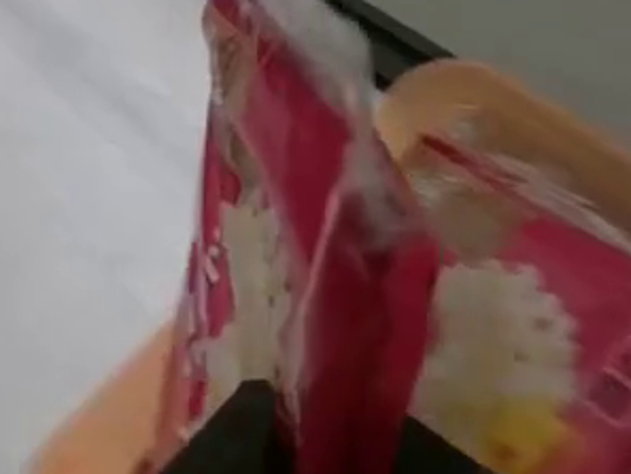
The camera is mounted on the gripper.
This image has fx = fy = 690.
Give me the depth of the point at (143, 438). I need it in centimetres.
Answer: The point at (143, 438) is at a depth of 18.9 cm.
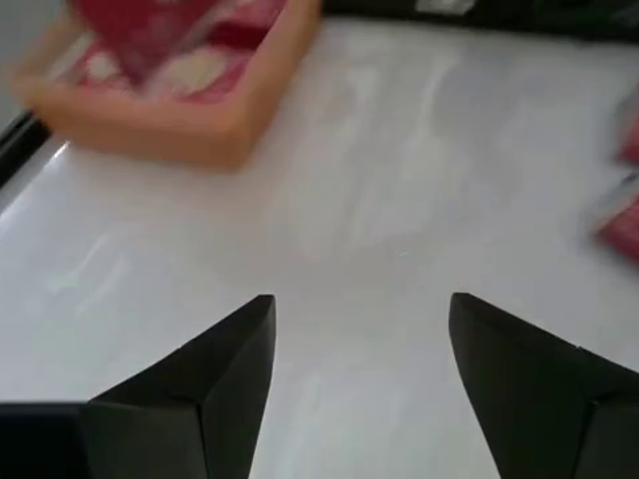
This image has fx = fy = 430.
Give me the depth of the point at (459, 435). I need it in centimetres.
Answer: The point at (459, 435) is at a depth of 21.5 cm.
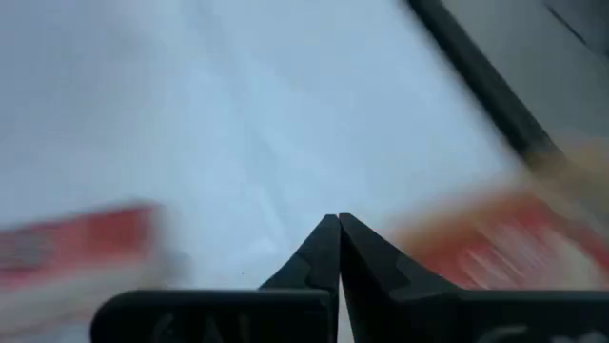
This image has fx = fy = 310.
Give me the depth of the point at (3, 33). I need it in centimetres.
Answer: The point at (3, 33) is at a depth of 24.7 cm.
